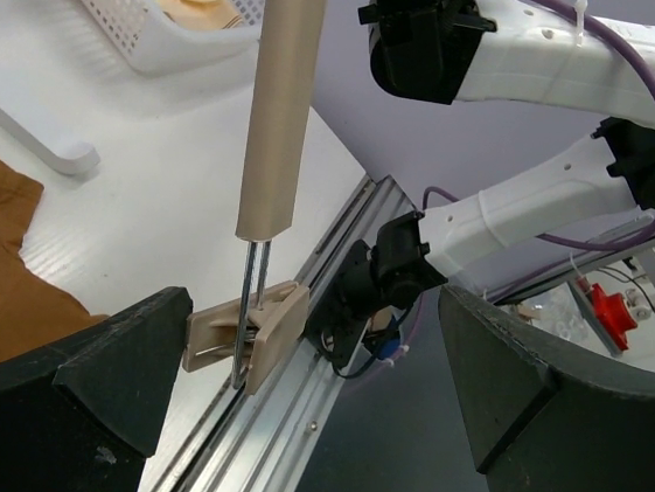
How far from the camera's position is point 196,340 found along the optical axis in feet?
0.49

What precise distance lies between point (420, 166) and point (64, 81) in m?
0.55

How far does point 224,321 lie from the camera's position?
0.496 feet

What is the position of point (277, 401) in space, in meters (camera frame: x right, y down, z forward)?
(-0.050, 0.155, 0.458)

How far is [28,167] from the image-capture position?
0.38m

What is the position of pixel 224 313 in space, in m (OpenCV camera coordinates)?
(-0.034, 0.023, 0.153)

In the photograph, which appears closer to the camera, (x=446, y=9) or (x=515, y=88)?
(x=446, y=9)

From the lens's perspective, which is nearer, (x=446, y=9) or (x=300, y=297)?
(x=300, y=297)

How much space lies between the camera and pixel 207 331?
5.91 inches

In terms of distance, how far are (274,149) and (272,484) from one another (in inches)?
14.93

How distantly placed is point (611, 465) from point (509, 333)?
0.125 feet

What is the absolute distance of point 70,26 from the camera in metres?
0.48

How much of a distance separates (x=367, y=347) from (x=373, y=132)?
0.39 metres

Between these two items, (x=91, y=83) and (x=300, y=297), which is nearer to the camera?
(x=300, y=297)

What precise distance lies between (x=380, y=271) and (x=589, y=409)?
456 millimetres

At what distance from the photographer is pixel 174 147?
50.7 centimetres

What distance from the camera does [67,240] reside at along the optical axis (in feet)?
1.25

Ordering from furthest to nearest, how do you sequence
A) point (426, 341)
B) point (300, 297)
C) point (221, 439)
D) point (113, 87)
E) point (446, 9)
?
point (426, 341), point (113, 87), point (221, 439), point (446, 9), point (300, 297)

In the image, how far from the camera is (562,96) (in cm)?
32.1

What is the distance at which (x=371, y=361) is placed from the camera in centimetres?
52.4

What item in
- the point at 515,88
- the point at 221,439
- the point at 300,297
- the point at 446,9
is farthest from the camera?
the point at 221,439

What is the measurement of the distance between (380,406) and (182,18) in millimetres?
553

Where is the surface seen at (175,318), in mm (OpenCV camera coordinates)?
(-45, 22, 136)
